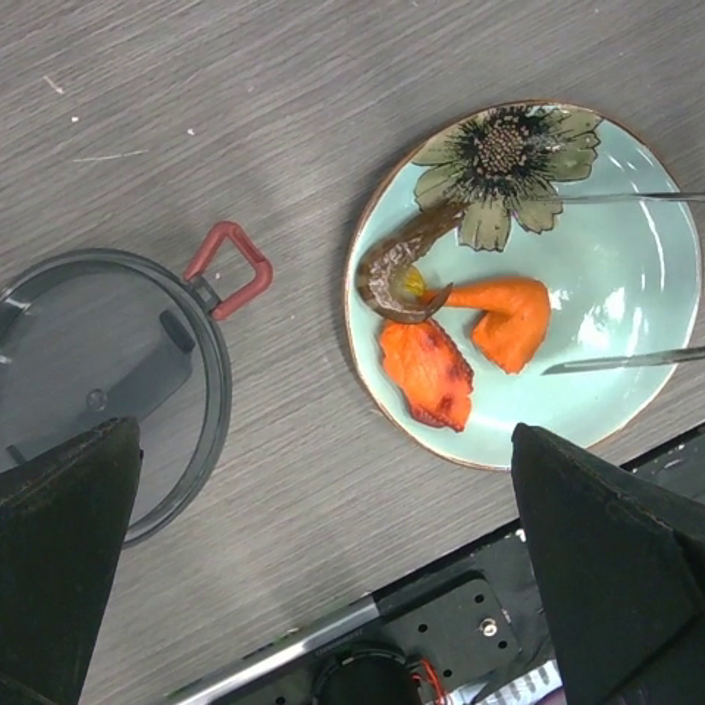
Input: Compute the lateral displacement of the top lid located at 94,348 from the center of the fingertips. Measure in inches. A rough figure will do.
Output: Left by 5 in
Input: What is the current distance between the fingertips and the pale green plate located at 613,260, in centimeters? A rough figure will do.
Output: 27 cm
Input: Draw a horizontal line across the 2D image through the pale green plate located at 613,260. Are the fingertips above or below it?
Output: Below
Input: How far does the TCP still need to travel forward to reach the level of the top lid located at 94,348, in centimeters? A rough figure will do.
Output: 14 cm
